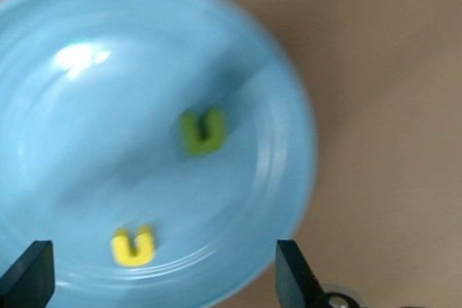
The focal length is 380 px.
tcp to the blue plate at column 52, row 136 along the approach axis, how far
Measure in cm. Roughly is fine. 4 cm
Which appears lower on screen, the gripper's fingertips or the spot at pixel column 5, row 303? the spot at pixel column 5, row 303
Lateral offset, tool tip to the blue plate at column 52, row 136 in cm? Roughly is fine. 6 cm left
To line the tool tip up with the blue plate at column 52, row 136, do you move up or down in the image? up
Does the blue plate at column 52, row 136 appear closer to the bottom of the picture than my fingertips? no
